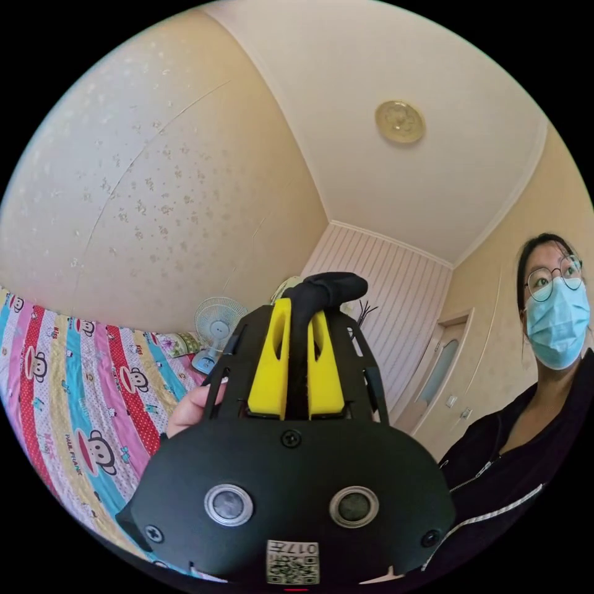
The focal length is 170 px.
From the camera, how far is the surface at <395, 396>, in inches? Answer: 96.5
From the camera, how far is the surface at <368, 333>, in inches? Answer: 103.5
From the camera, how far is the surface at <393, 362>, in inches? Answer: 99.8
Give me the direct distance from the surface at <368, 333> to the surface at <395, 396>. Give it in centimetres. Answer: 122.5
